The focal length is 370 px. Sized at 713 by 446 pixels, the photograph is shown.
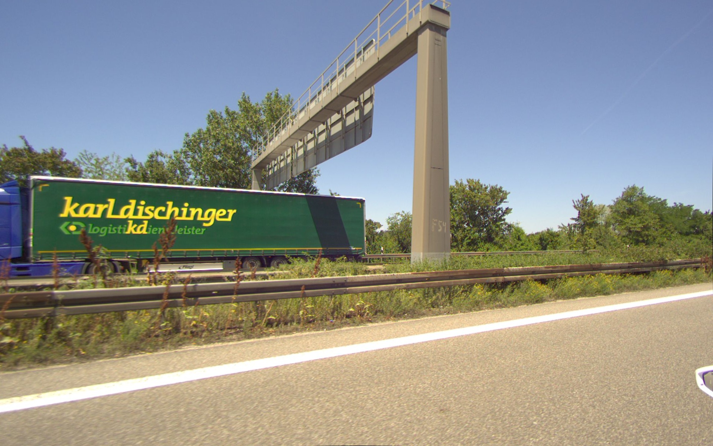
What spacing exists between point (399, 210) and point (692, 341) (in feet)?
105

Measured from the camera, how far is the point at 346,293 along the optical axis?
709 cm

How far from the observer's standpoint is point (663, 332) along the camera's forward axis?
5533 millimetres

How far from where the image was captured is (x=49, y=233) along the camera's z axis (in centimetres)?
1443

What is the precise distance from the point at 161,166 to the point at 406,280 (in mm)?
24153

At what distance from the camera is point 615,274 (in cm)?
1068

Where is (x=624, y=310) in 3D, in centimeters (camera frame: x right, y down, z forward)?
(510, 157, 703)

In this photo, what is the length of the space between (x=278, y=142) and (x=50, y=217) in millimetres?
10630

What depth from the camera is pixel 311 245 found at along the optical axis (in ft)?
65.2

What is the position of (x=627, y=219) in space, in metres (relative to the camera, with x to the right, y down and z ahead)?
(39.74, -0.92, 54.22)

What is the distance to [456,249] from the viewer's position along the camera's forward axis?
8127 millimetres

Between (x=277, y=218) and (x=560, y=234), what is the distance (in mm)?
44758

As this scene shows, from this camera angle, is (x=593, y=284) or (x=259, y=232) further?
(x=259, y=232)

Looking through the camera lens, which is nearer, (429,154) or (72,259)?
(429,154)

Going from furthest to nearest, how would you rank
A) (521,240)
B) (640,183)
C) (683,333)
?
(640,183) > (521,240) > (683,333)

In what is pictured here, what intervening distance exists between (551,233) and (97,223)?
48250 mm

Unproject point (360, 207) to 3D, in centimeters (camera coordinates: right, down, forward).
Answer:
(7, -104, 2154)

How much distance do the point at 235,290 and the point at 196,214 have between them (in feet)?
42.9

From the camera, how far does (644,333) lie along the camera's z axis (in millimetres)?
5493

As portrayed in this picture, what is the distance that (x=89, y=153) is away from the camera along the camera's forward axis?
27520 mm

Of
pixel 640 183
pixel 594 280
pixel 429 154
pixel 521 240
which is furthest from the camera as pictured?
pixel 640 183

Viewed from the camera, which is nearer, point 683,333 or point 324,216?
point 683,333

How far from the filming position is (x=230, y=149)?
28566 millimetres
